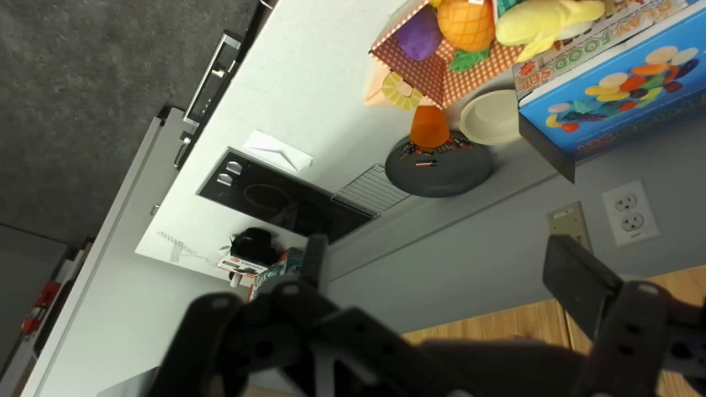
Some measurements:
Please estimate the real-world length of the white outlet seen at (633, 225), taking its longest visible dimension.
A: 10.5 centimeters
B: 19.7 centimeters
A: 10.5 centimeters

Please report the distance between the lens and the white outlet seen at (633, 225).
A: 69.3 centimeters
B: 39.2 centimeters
A: 69.3 centimeters

